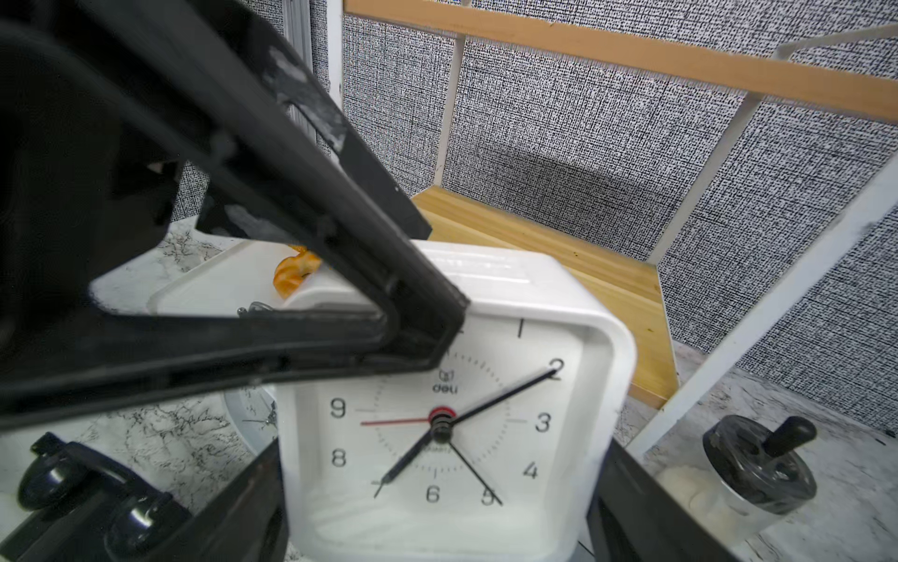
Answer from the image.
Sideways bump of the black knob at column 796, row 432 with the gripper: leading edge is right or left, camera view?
right
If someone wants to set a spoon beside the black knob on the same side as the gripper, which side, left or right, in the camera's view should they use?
left
